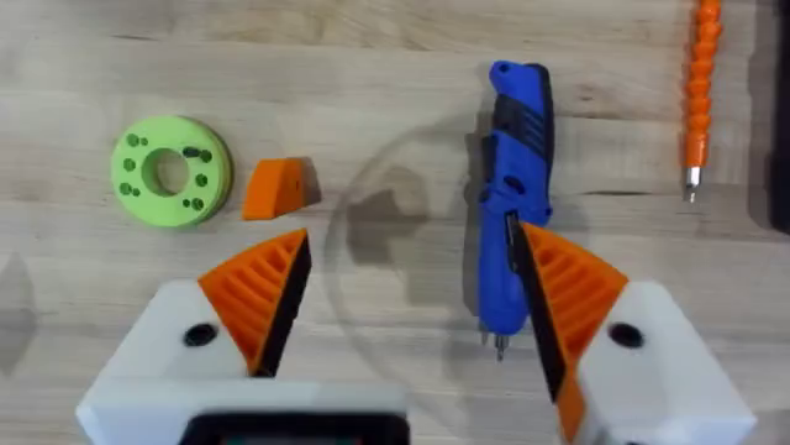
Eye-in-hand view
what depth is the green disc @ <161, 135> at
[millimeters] 350 millimeters.
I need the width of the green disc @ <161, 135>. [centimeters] roughly 9.1 centimeters
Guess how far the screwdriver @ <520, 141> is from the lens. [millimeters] That's 329 millimeters.
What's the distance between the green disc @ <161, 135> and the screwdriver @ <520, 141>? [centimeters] About 27.4 centimeters, straight-line.
